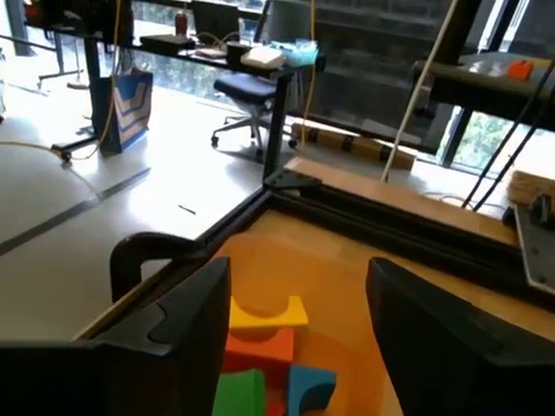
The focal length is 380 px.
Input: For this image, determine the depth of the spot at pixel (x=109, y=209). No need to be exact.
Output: 74 inches
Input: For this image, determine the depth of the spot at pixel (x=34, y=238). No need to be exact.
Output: 62 inches
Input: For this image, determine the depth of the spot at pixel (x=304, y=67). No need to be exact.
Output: 72 inches
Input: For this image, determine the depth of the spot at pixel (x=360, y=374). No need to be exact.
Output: 11 inches
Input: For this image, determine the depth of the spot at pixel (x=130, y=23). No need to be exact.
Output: 71 inches
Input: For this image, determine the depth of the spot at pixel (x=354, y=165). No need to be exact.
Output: 109 inches
